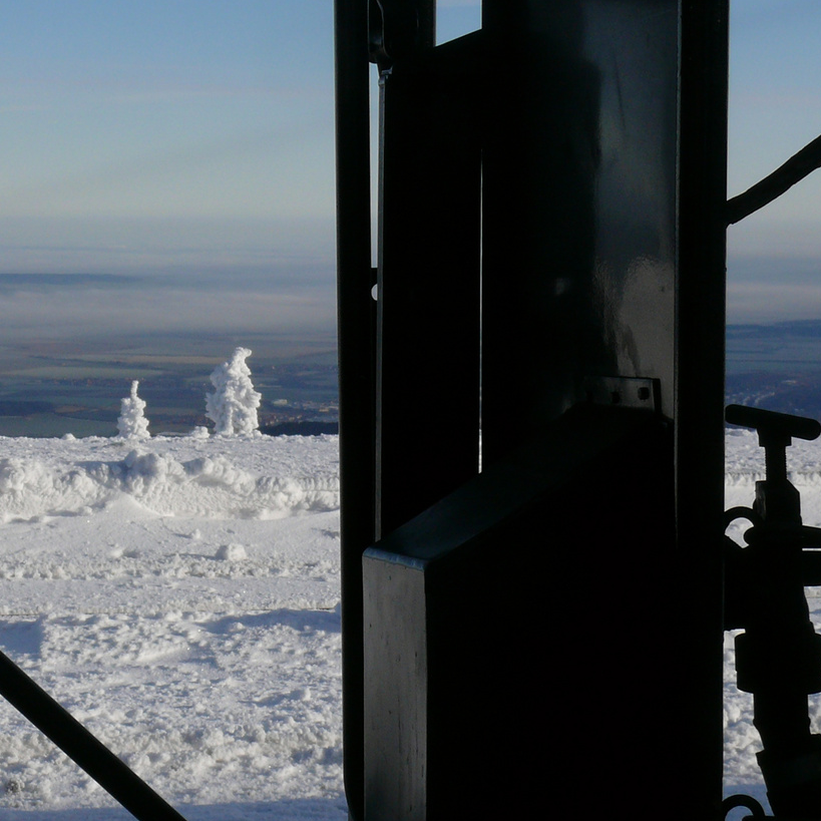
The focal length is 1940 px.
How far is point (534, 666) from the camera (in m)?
1.70
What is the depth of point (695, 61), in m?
1.66
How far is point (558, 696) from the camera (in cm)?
170.6
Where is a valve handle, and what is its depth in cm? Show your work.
Location: (773, 423)
Opposite edges: (727, 415), (820, 433)
Size in the image = sqrt((820 - 727)**2 + (433 - 415)**2) = 95 px
Actual size ~ 9.4 cm
Distance = focal length * actual size / size in the image = 1940 * 9.4 / 95 = 192.0 cm
